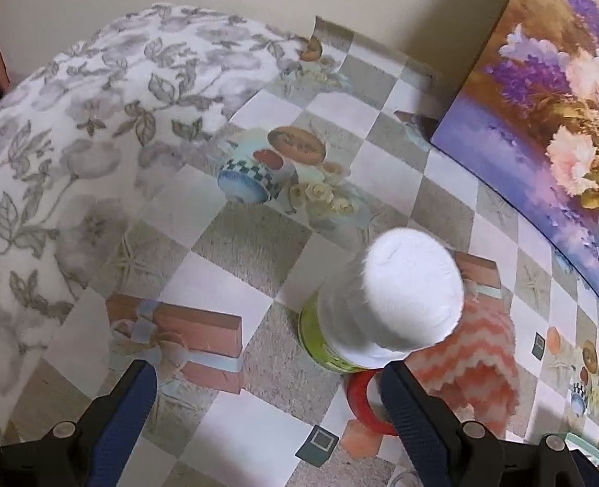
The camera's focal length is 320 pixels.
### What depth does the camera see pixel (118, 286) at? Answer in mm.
192 mm

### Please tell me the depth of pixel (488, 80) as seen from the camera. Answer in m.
0.255 m

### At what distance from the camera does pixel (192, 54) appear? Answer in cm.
32.4 cm

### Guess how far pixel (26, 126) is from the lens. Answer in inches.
9.3 in

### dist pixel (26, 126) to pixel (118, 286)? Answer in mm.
239 mm

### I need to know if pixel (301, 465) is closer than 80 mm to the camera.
no

